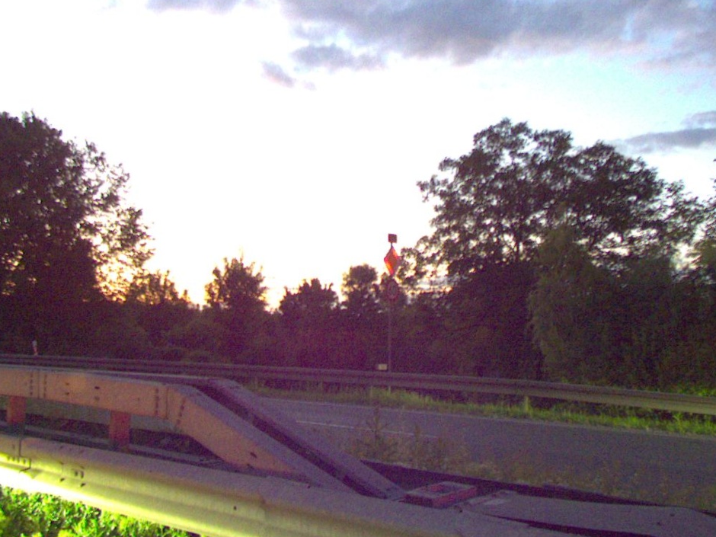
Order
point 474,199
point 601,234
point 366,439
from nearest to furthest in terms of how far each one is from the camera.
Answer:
point 366,439 → point 601,234 → point 474,199

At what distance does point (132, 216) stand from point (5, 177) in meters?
5.72

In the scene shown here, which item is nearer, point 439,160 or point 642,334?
point 642,334

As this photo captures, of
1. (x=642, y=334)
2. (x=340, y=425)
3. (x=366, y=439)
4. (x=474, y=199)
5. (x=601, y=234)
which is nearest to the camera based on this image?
(x=366, y=439)

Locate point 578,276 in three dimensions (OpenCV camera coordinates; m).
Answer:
(5.45, 0.21, 19.38)

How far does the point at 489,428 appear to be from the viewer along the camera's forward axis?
1371 cm

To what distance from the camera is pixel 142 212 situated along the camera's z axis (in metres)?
38.8

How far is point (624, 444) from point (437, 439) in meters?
2.85

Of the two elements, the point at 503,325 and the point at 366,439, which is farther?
the point at 503,325

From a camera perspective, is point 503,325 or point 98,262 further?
point 98,262

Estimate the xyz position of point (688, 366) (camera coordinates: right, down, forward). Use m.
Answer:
(7.26, 2.14, 17.33)

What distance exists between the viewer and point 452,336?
125 ft

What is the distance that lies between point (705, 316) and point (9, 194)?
26.4m

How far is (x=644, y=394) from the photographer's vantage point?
14.4m

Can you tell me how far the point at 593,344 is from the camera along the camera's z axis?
1893 cm

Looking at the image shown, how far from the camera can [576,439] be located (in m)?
12.4

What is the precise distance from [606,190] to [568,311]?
14.3 metres

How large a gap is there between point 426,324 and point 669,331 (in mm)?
17381

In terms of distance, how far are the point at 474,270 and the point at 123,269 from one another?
1637cm

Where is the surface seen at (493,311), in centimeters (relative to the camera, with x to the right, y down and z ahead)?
(565, 177, 3236)

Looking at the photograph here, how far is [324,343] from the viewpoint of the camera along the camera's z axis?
1459 inches

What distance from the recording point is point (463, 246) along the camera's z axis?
3379cm

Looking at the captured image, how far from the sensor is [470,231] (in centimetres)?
3561
